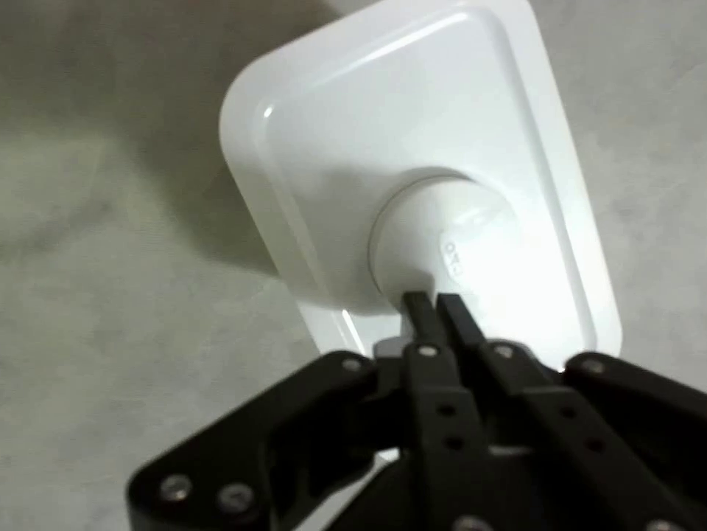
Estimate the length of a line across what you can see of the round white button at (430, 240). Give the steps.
Actual span ≈ 5.0 cm
Opposite edges: (370, 245), (520, 233)
Apparent span = sqrt((520 - 370)^2 + (245 - 233)^2) = 150 px
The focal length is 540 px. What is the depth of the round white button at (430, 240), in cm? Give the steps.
Depth = focal length * actual span / apparent span = 540 * 5.0 / 150 = 18.0 cm
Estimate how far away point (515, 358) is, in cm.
12.4
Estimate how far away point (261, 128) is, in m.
0.172
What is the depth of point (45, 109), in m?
0.300
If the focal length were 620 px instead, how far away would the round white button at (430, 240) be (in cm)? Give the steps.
Depth = focal length * actual span / apparent span = 620 * 5.0 / 150 = 20.7 cm
